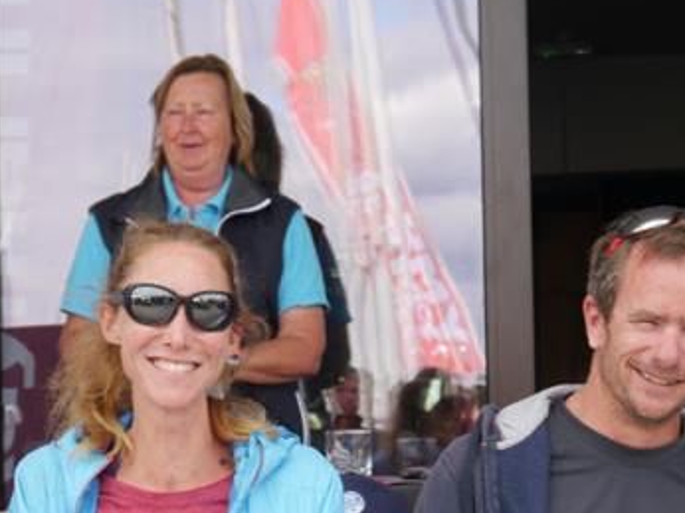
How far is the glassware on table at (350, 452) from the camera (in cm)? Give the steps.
Edges: (326, 451), (373, 451)
Physical size ~ 13.1 cm
Size in the image = 373 - 326 = 47 px
Focal length ~ 1720 px
Distance from the camera = focal length * physical size / size in the image = 1720 * 13.1 / 47 = 479.4 cm
